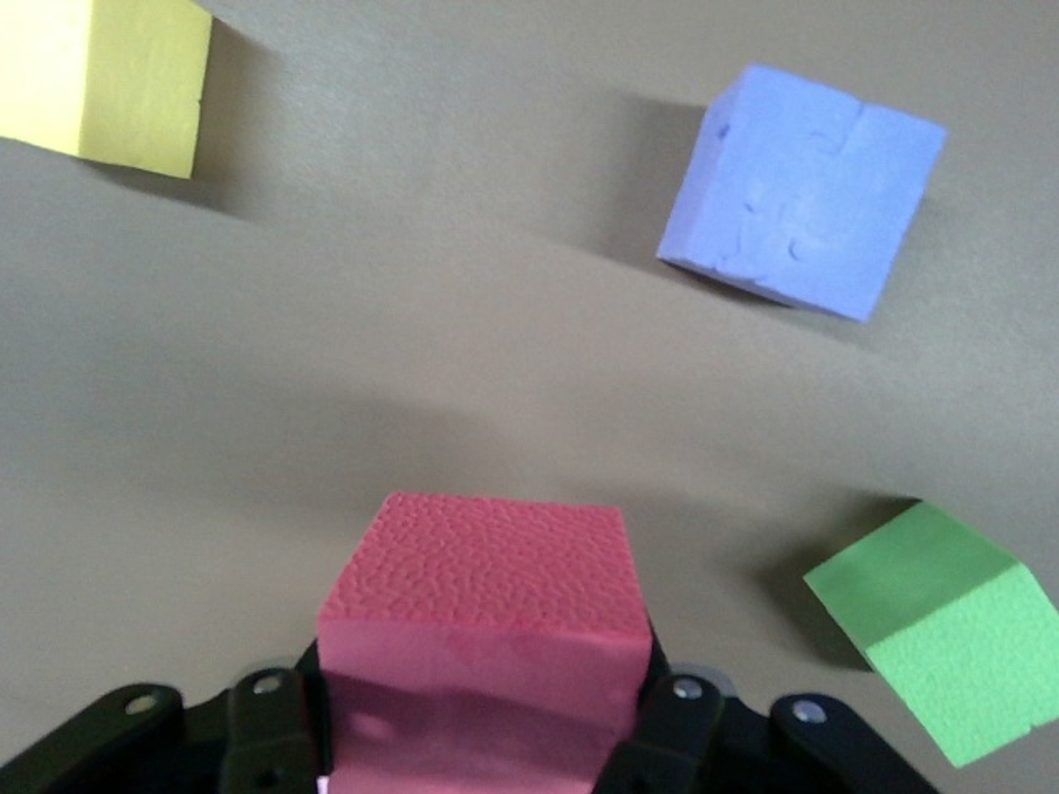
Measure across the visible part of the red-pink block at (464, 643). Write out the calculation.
Real size ≈ 5.9 cm
Endpoints: (320, 643), (651, 643)
Size in the image = 651 - 320 = 331 px
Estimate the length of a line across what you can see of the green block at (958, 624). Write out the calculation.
Real size ≈ 5.9 cm
Endpoints: (888, 681), (1027, 571)
Size in the image = √((1027 - 888)² + (681 - 571)²) = 177 px
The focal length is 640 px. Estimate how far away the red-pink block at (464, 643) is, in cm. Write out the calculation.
Distance from the camera = focal length × real size / size in the image = 640 × 5.9 / 331 = 11.4 cm
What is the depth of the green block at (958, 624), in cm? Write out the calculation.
Distance from the camera = focal length × real size / size in the image = 640 × 5.9 / 177 = 21.3 cm
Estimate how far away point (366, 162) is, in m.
0.253
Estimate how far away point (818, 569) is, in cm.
27.6
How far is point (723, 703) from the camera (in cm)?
11.1
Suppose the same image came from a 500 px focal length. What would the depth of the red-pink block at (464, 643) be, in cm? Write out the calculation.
Distance from the camera = focal length × real size / size in the image = 500 × 5.9 / 331 = 8.9 cm
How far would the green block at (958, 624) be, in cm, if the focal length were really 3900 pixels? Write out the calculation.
Distance from the camera = focal length × real size / size in the image = 3900 × 5.9 / 177 = 130.0 cm
